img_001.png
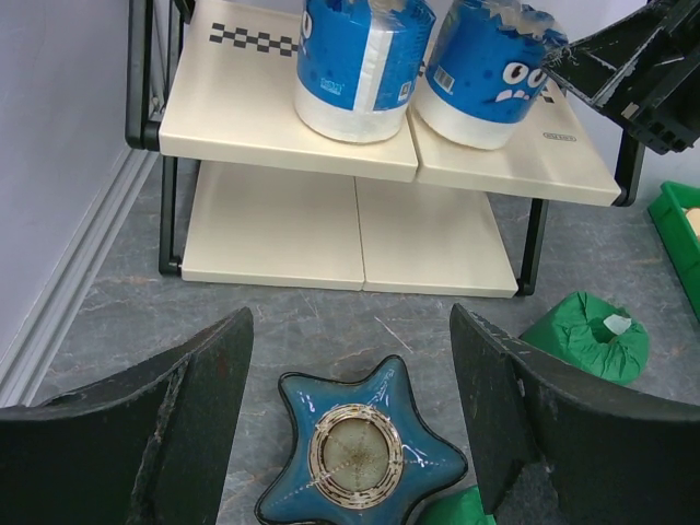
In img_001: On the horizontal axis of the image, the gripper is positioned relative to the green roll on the left.
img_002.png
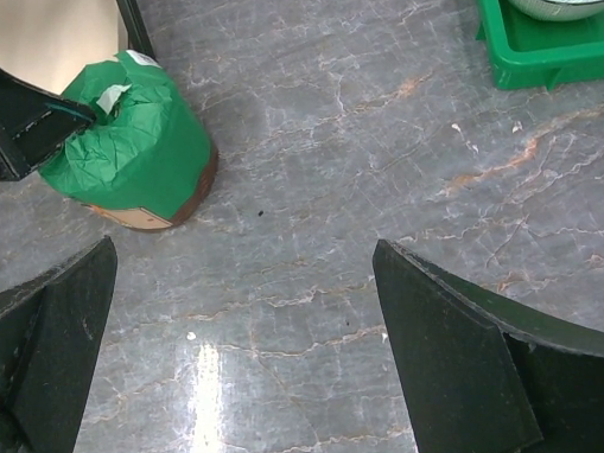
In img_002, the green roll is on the left.
